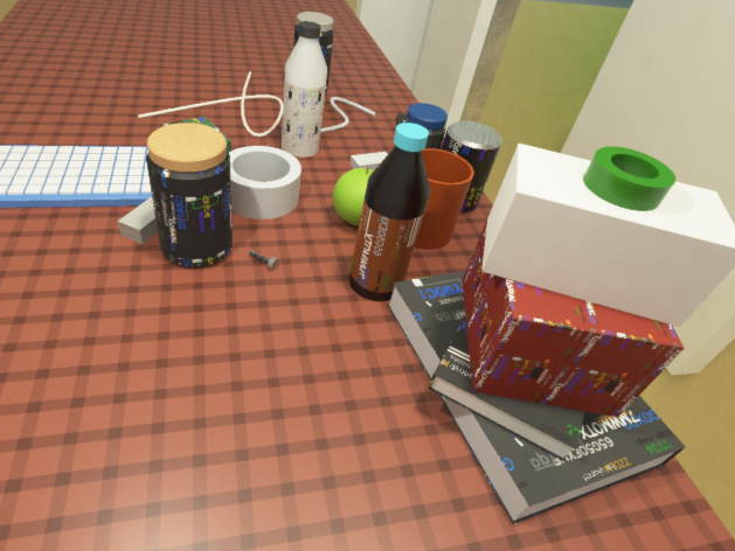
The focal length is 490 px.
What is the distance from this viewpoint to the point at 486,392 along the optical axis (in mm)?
418

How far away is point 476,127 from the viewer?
67.7 centimetres

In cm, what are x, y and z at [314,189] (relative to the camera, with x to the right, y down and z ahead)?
(-7.6, -12.4, 70.4)

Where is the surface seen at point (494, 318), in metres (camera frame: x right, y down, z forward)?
(0.100, 0.034, 0.396)

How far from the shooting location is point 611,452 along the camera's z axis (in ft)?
1.40

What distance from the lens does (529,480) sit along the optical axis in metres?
0.39

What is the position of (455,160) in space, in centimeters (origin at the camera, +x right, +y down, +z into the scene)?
(11.1, -14.7, 63.4)

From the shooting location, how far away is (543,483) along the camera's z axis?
39.4 cm

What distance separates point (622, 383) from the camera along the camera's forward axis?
39.5 centimetres

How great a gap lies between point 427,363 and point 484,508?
13.9 cm

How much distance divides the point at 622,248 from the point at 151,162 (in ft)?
1.37

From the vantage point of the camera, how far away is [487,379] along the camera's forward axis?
1.333 ft

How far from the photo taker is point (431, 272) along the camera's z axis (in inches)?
24.09

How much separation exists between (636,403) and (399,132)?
330 mm

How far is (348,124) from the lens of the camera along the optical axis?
870mm

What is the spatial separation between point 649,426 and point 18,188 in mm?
726

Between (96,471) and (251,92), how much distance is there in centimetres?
72.7

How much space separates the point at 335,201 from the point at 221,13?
0.87 meters

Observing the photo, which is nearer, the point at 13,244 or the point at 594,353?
the point at 594,353
